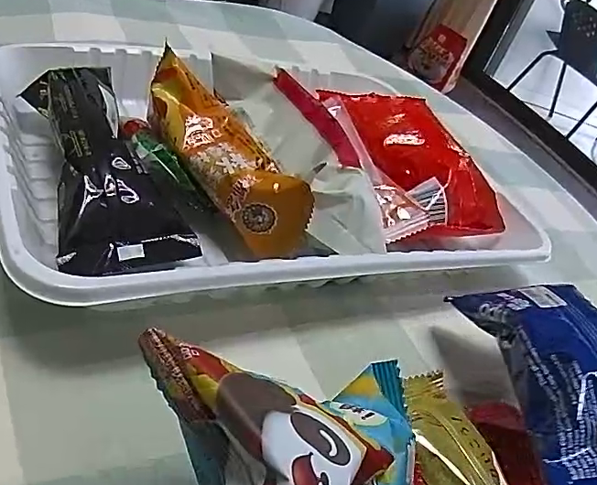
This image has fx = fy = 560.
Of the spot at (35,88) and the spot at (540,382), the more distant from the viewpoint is the spot at (35,88).
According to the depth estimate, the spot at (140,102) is 31.9 centimeters from the camera.
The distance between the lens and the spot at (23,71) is 27.3 centimeters.
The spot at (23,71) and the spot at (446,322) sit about 25.5 centimeters from each other.
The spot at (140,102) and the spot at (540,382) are 26.2 centimeters apart.
